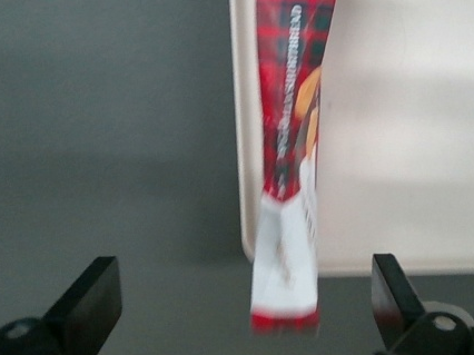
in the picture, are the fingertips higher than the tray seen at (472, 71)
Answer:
No.
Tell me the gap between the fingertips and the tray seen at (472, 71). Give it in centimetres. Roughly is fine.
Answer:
24 cm.
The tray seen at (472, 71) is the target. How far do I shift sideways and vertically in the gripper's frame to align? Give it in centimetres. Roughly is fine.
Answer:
Right: 16 cm / up: 6 cm.
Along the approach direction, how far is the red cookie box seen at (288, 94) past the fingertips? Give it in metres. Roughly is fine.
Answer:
0.06 m.
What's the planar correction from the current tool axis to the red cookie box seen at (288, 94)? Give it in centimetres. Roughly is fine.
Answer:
Right: 2 cm / up: 6 cm.
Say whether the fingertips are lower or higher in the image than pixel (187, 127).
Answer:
Lower.
